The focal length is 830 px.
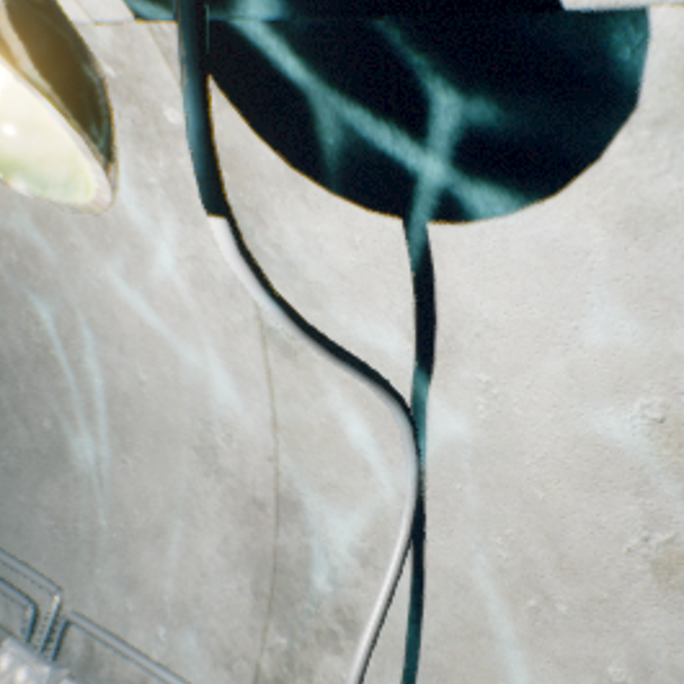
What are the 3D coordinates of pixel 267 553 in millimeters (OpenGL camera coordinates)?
(-240, -707, -2682)

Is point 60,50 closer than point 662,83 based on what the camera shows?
Yes

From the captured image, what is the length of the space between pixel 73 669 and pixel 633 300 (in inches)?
107

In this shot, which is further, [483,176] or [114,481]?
[114,481]

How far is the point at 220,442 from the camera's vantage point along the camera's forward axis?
2757mm

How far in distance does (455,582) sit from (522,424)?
1.80 ft

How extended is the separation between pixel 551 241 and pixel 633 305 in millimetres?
206

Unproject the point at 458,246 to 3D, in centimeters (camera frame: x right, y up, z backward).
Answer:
(26, 20, -181)

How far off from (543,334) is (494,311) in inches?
4.9

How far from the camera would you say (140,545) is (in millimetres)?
3118

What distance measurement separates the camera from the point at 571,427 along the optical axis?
182 centimetres

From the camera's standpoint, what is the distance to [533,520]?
198cm

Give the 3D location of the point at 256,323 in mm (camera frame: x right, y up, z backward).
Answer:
(-238, 39, -2441)

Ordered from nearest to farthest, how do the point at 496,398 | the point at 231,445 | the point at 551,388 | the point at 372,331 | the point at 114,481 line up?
the point at 551,388 → the point at 496,398 → the point at 372,331 → the point at 231,445 → the point at 114,481

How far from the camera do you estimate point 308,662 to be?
2566mm

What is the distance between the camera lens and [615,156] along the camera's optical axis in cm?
145

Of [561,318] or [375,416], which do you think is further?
[375,416]

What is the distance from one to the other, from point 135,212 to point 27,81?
1.58 m

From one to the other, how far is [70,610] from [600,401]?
8.21 feet

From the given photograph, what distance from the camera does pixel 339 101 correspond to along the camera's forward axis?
1787mm

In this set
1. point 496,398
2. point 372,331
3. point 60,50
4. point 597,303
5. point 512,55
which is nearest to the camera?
point 60,50

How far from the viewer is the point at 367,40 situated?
1621 millimetres

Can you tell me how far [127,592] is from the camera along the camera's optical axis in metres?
3.15
